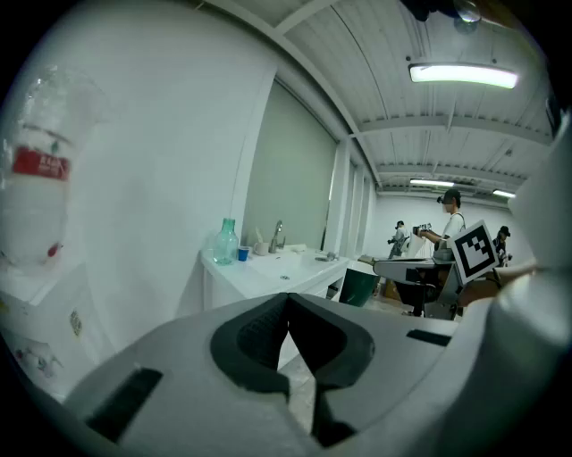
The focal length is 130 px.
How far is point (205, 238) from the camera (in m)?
0.683
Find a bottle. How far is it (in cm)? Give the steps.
Position in the image: (225, 250)
Endpoints: (215, 240), (238, 243)
Apparent size = √((238 - 215)² + (243 - 240)²) = 23 px
Physical size ≈ 12.0 cm
Distance from the camera = focal length × physical size / apparent size = 130 × 12.0 / 23 = 67.8 cm
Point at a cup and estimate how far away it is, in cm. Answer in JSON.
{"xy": [261, 248], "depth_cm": 87.2}
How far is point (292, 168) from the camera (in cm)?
132.4
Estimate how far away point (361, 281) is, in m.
1.337
